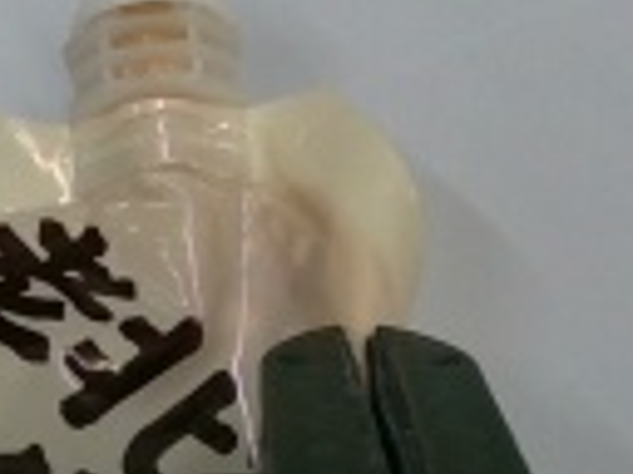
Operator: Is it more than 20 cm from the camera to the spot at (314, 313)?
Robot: no
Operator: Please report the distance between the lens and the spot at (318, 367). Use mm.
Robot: 95 mm
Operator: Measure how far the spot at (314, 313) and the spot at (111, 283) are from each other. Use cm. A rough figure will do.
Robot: 2 cm
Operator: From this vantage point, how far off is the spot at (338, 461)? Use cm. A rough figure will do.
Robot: 8 cm
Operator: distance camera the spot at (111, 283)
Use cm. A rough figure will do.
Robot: 11 cm
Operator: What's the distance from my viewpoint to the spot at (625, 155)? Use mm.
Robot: 150 mm
